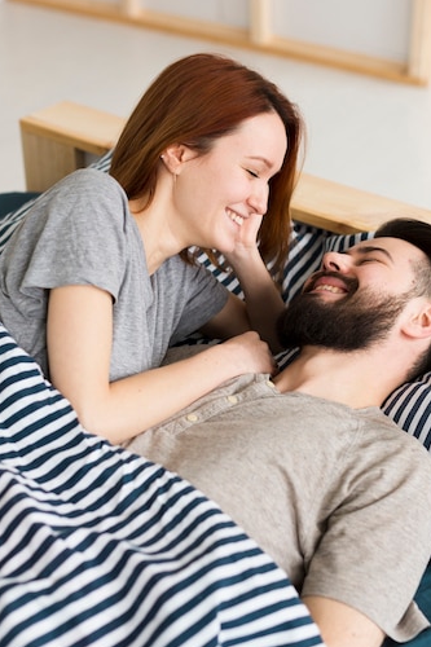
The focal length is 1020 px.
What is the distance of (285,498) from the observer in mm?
1400

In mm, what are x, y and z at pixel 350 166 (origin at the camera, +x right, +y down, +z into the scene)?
(454, -530, 3422)

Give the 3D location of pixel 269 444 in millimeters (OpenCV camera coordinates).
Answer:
(77, 171, 1436)

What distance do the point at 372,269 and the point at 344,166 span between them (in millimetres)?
1844

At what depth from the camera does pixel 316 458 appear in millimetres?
1432

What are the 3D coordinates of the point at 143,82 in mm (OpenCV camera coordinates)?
(-296, -986, 4146)

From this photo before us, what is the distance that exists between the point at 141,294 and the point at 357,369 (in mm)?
364

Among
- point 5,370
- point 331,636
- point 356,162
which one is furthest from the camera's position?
point 356,162

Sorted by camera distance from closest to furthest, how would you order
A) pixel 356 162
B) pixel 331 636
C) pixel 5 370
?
pixel 331 636 < pixel 5 370 < pixel 356 162

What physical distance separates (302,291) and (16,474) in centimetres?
58

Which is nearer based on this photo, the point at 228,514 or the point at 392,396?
the point at 228,514

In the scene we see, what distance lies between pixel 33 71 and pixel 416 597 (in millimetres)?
3372

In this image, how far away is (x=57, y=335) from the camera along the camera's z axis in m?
1.47

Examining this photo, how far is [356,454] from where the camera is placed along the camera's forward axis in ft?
4.76

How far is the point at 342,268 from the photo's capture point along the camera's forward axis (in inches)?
65.6

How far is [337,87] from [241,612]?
3.12 metres

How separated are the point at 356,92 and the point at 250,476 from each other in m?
2.84

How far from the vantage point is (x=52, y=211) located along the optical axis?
1.51m

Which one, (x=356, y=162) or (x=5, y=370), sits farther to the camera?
(x=356, y=162)

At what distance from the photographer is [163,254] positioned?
1713 mm

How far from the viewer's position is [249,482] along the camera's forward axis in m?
1.40

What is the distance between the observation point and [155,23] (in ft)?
15.3

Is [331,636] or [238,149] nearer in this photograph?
[331,636]
